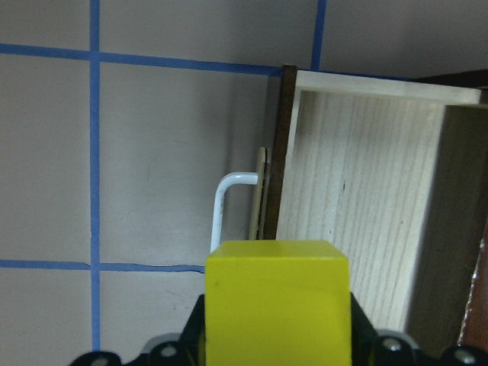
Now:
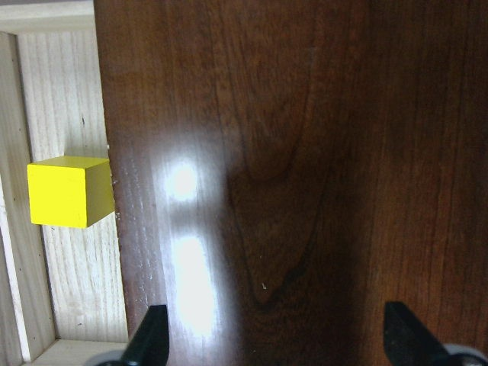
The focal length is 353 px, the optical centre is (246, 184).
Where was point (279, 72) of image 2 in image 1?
out of view
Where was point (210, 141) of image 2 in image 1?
out of view
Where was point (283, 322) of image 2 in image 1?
out of view
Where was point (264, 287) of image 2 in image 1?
out of view
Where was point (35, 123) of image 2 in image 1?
[290, 185]
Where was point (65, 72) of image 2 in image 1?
[337, 135]
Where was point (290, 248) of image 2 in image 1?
out of view
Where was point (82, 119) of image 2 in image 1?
[343, 185]
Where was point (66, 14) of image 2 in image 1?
[421, 96]
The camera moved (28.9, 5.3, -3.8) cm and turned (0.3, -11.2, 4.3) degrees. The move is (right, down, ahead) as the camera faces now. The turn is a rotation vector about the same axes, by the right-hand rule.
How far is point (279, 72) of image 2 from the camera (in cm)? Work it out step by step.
Same point in image 1: out of view, so can't triangulate
Depth by eye: about 21.5 cm
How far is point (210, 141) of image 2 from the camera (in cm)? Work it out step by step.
Same point in image 1: out of view, so can't triangulate
Depth by eye: about 22.7 cm
